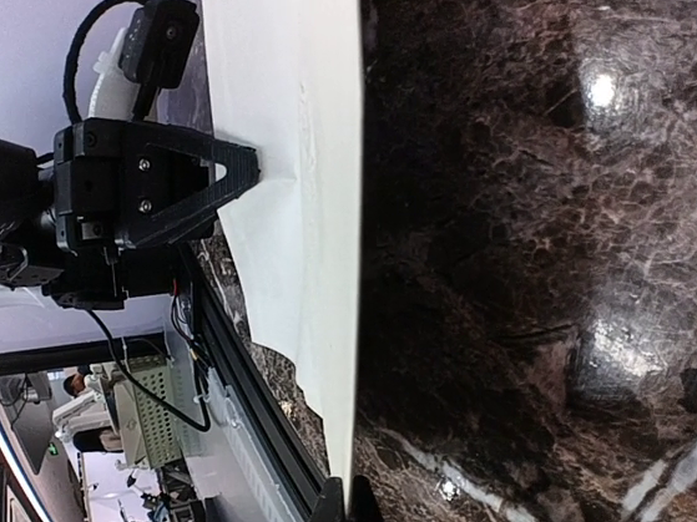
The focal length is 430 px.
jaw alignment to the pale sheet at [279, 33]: Left by 1.0 in / up by 4.3 in.
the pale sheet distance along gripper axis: 4.3 in.
